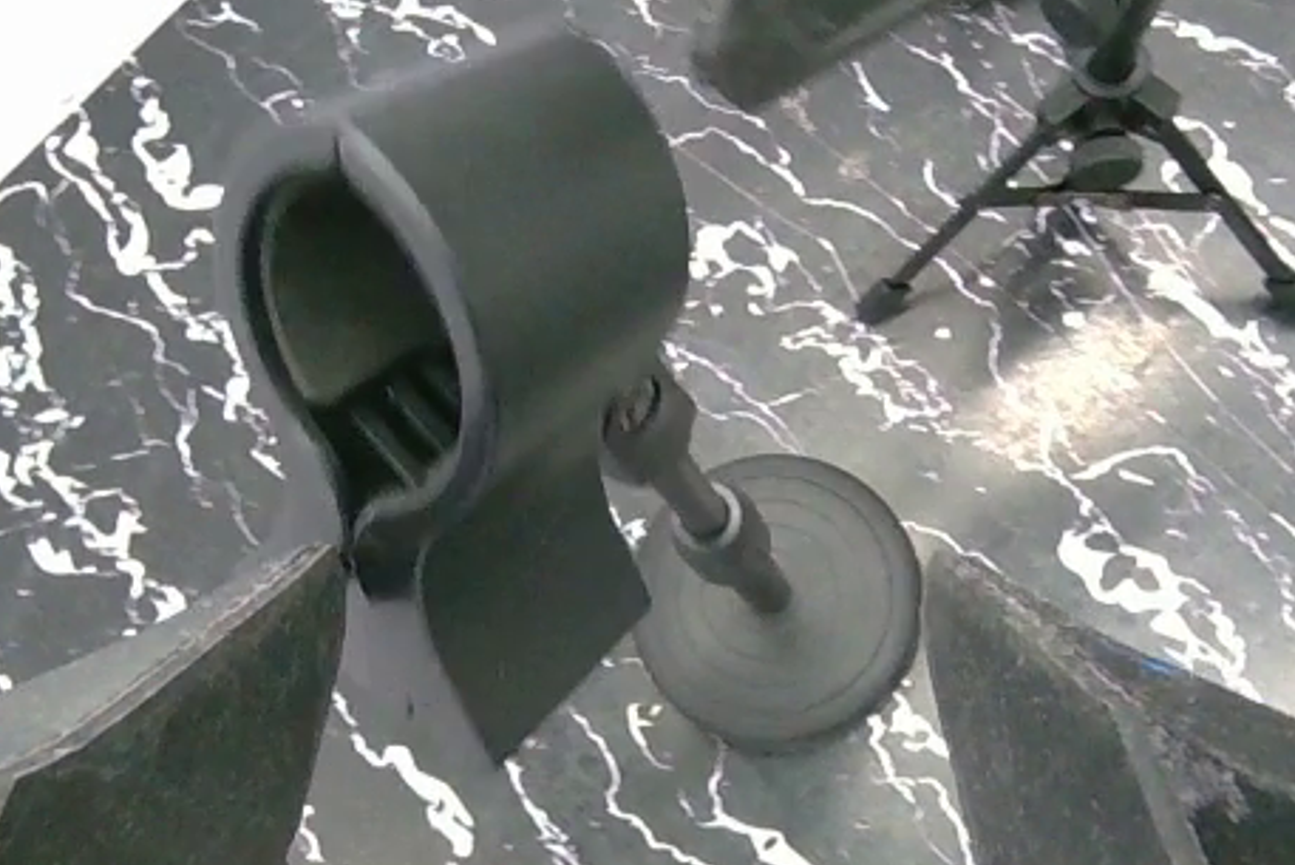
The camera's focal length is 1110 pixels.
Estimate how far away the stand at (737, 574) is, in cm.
42.4
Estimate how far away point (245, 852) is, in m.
0.115
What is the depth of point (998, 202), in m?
0.408
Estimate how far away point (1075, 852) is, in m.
0.098
